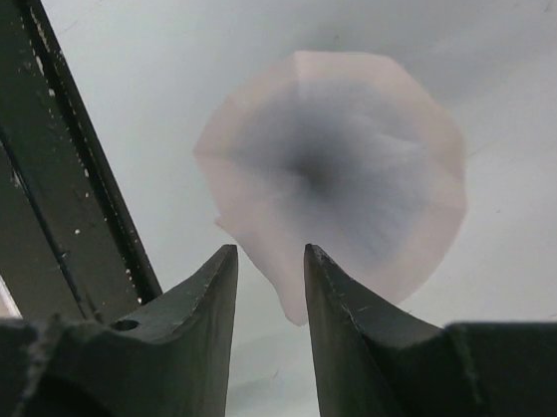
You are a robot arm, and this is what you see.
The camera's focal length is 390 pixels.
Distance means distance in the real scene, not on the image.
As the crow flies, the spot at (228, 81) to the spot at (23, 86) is 184 mm.
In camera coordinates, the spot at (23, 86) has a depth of 343 mm.
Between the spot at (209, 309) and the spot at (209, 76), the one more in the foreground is the spot at (209, 309).
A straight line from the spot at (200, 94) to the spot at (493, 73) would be 275 mm long.
